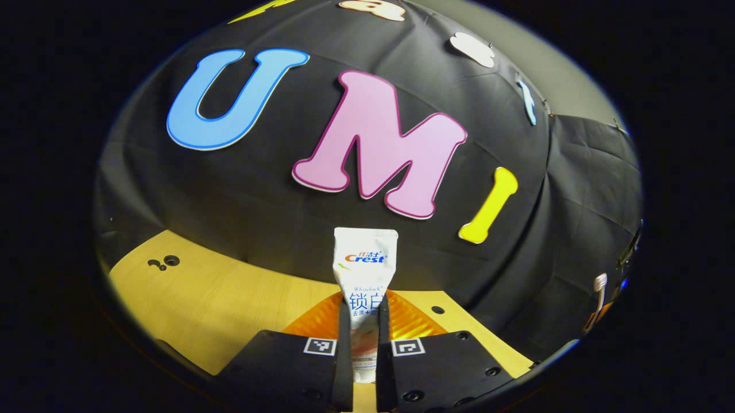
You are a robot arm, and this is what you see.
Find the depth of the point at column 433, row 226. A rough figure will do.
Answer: 46cm
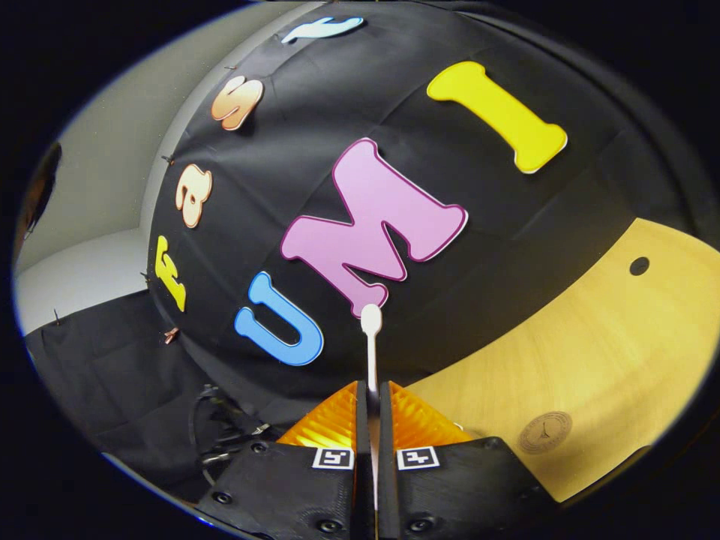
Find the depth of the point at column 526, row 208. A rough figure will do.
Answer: 38cm
